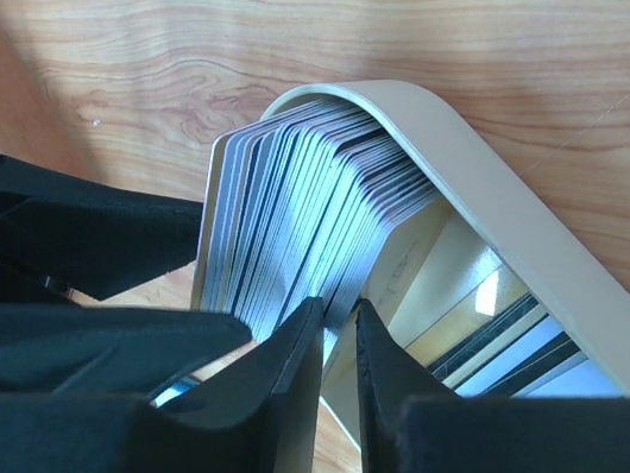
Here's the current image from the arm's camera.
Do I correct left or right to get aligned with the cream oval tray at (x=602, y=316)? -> Right for the cream oval tray at (x=602, y=316).
